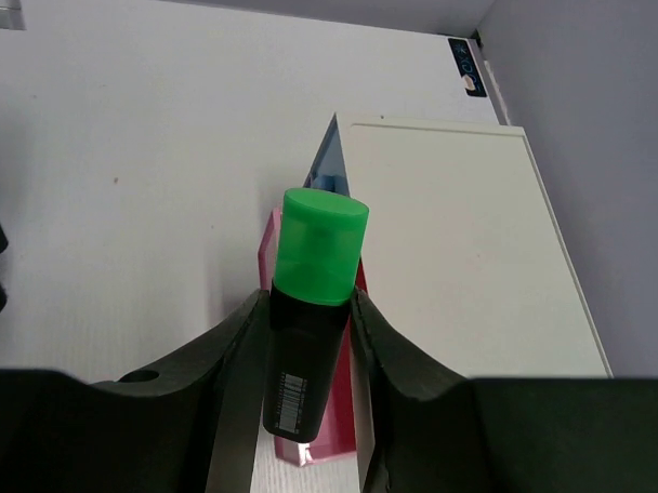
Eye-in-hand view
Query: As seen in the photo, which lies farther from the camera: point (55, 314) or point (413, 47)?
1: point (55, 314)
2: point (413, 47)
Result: 2: point (413, 47)
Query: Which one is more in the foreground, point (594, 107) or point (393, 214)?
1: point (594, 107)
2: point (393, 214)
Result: 2: point (393, 214)
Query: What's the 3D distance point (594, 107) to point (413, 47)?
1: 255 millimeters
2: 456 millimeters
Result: 1: 255 millimeters
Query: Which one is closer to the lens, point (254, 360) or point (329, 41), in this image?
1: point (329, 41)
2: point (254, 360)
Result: 2: point (254, 360)
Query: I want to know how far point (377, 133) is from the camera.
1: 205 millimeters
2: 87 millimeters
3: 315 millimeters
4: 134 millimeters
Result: 3: 315 millimeters
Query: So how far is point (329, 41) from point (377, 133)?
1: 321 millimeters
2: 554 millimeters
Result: 1: 321 millimeters
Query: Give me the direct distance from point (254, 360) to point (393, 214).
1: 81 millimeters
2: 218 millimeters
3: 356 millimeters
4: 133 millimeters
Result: 2: 218 millimeters
